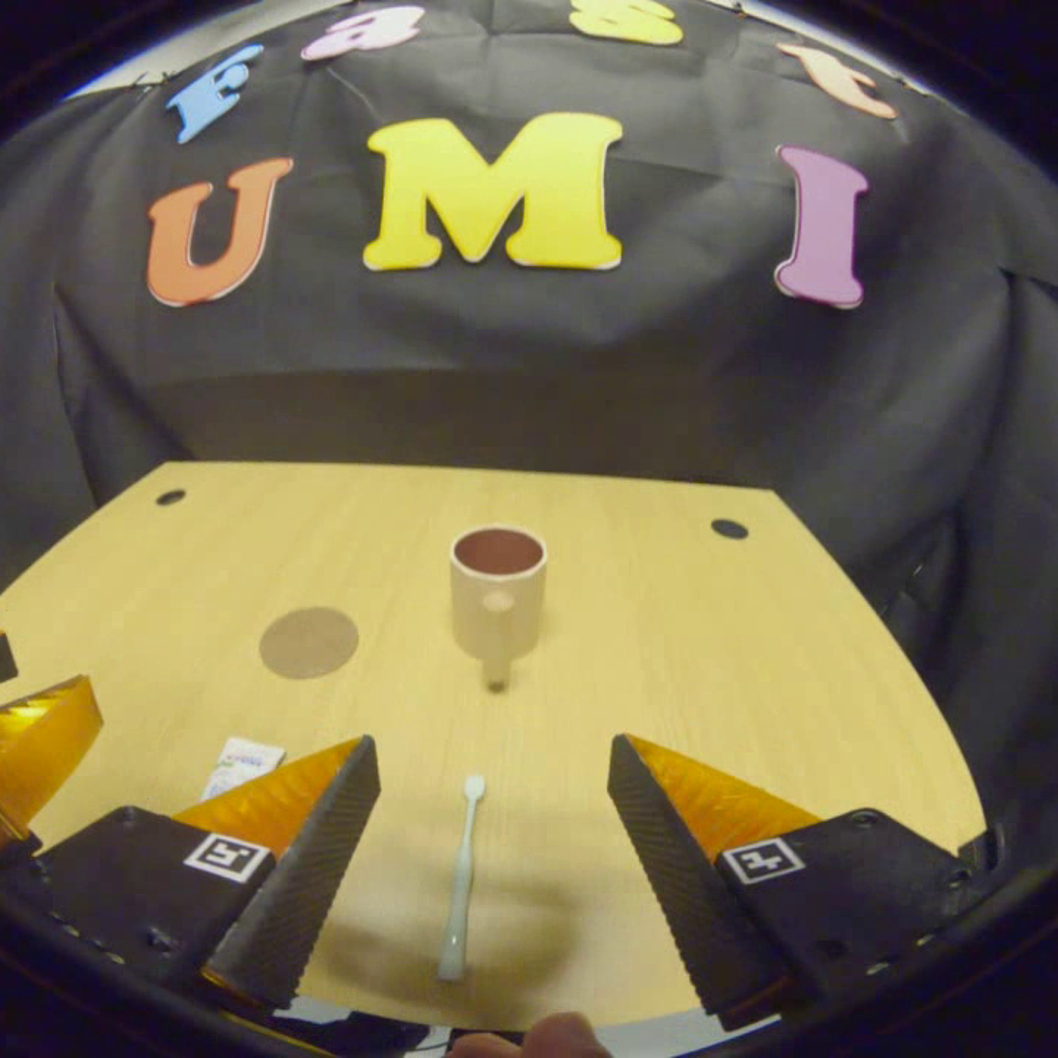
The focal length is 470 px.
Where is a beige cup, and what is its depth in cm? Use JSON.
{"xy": [495, 556], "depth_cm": 41.4}
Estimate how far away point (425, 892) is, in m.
0.20
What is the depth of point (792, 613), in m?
0.44
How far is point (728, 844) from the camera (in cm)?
7.5
